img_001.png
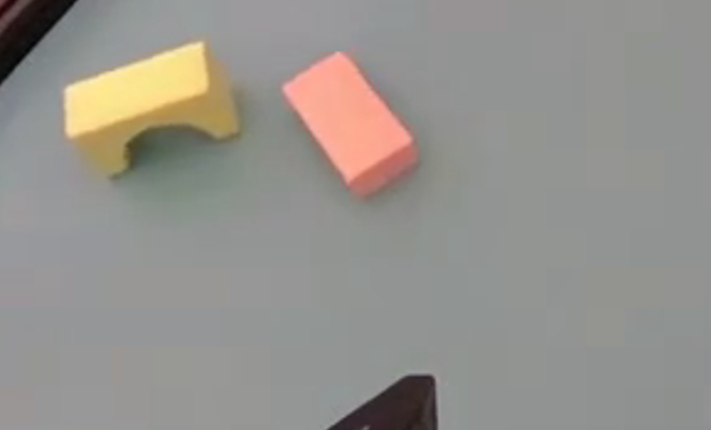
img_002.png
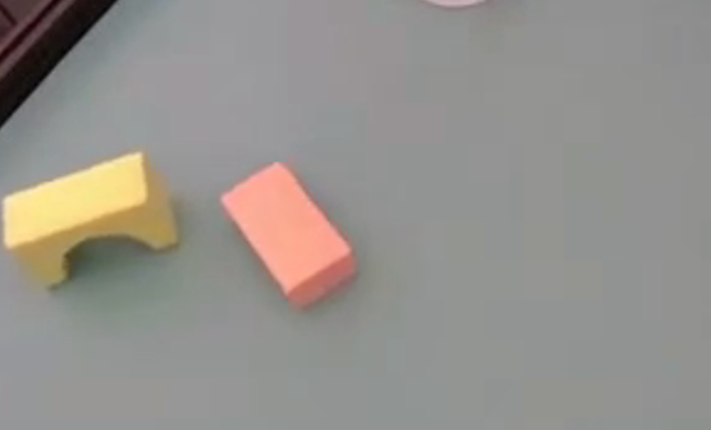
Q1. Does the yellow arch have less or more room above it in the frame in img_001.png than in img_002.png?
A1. less

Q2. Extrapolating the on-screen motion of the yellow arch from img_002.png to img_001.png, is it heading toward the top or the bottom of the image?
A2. the top

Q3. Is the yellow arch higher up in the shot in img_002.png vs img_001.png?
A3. no

